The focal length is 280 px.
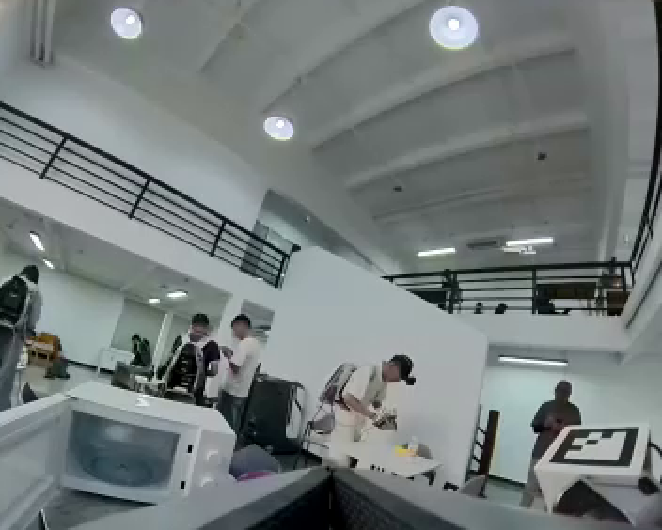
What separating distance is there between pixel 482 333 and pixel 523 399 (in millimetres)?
2355

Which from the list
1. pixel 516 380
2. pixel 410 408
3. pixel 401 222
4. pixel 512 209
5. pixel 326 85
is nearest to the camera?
pixel 410 408

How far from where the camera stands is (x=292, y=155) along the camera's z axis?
608.9 centimetres

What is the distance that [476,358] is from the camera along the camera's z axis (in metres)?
2.732

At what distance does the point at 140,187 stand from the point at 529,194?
279.24 inches

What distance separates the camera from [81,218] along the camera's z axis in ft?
11.350

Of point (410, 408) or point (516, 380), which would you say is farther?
point (516, 380)

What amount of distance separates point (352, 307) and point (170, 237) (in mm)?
3117

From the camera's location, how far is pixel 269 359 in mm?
4563

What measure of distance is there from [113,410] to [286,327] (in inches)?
165.78

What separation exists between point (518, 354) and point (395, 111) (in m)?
4.821

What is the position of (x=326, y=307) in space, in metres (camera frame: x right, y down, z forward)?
(-0.074, 0.645, 4.344)

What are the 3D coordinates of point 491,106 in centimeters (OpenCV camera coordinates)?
(261.3, -278.1, 430.6)

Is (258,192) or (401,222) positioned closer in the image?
(258,192)

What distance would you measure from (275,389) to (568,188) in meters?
6.506

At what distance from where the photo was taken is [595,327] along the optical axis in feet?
10.896

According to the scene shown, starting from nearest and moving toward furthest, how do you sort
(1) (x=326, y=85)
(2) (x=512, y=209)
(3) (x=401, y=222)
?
(1) (x=326, y=85) → (2) (x=512, y=209) → (3) (x=401, y=222)

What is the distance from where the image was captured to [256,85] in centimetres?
498.6

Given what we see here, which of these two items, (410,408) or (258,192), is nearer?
(410,408)

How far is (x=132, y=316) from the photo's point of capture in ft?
17.747

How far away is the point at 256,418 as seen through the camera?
3379 mm

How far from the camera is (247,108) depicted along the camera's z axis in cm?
548.0

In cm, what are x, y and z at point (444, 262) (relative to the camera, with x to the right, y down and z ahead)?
(311.0, -15.4, 758.2)
